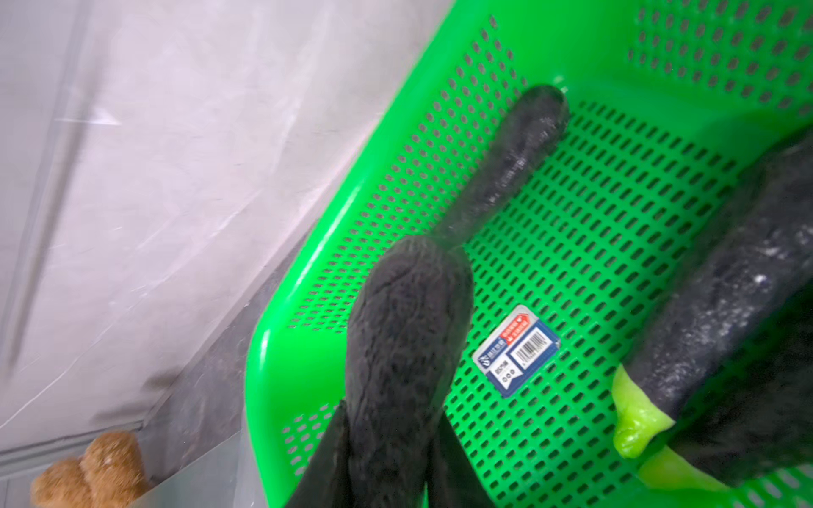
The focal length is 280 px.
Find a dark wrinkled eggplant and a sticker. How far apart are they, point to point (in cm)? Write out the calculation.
Dark wrinkled eggplant: pixel (532, 128), depth: about 18.3 cm
Sticker: pixel (521, 344), depth: about 20.0 cm
Difference across the image: about 13.5 cm
Depth difference = 20.0 - 18.3 = 1.7 cm
Total distance = sqrt(difference across the image^2 + depth difference^2) = sqrt(13.5^2 + 1.7^2) = 13.6 cm
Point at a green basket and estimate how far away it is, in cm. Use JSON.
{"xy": [684, 80], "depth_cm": 15.9}
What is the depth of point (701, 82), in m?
0.15
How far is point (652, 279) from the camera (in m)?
0.17
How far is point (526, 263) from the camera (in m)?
0.21
